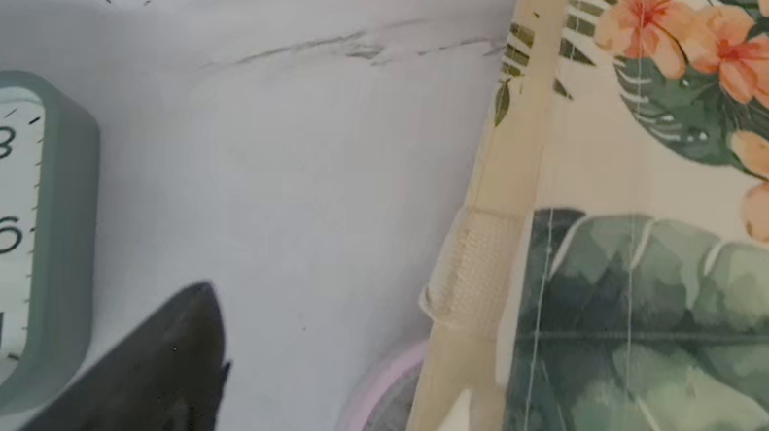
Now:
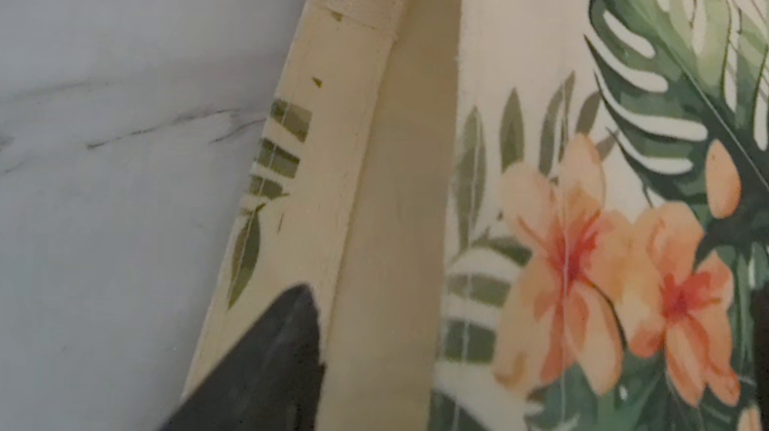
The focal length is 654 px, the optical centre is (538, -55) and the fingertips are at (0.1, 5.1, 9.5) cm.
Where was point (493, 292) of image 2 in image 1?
[593, 10]
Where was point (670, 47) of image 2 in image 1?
out of view
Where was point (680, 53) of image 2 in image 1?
out of view
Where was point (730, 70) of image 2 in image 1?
out of view
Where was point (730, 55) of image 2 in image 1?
out of view
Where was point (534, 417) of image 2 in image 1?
[620, 67]
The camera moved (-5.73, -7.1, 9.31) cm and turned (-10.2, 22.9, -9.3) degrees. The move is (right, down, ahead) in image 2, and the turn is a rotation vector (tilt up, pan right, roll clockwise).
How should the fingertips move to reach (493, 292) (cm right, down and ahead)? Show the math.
In image 1: (593, 10)
Lens distortion: small
With the camera's turn undone = (593, 10) rotated by (10.2, -22.9, 9.3) degrees = (323, -121)
Disparity in y = -121 - 292 = -413 px
Pixels from centre = -121 - (-55) = -66 px
Depth = (focal length * move down - pixels from centre * move ahead) / disparity = (654 * (-7.1) - (-66) * 9.31) / (-413) = (-4643.4 - (-614.46)) / (-413) = -4028.94 / (-413) = 9.8 cm
Right of the camera ~ -0.7 cm
Down from the camera ~ 4.8 cm
Offset = (right, down, depth) - fingertips = (-0.7, 4.8, 9.8) - (0.1, 5.1, 9.5) = (-0.8, -0.3, 0.3) cm
If I closed now, would that point be between the fingertips? yes
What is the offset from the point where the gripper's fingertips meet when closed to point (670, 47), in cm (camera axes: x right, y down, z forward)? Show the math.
In image 1: out of view, so can't triangulate
Estimated depth ~ 15.9 cm
Right of the camera ~ 3.2 cm
Down from the camera ~ 2.3 cm
Offset = (right, down, depth) - fingertips = (3.2, 2.3, 15.9) - (0.1, 5.1, 9.5) = (3.1, -2.8, 6.4) cm
If I closed now, would that point be between the fingertips? no
